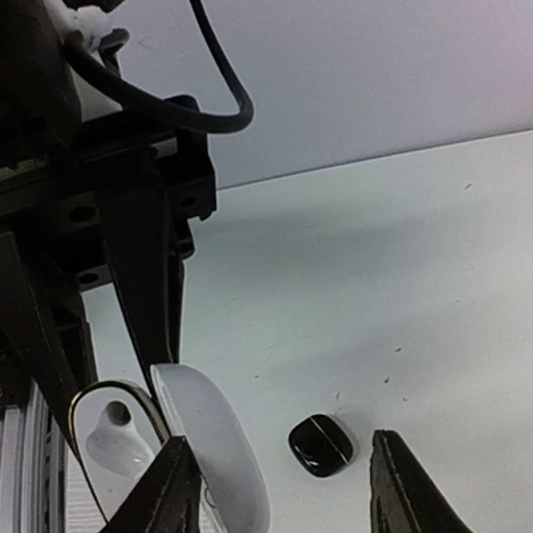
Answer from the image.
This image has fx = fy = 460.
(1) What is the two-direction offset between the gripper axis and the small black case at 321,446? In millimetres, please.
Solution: Right 31 millimetres and down 230 millimetres
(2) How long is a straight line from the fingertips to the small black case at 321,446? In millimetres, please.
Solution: 287 millimetres
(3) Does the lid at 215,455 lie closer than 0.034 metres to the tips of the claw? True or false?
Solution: True
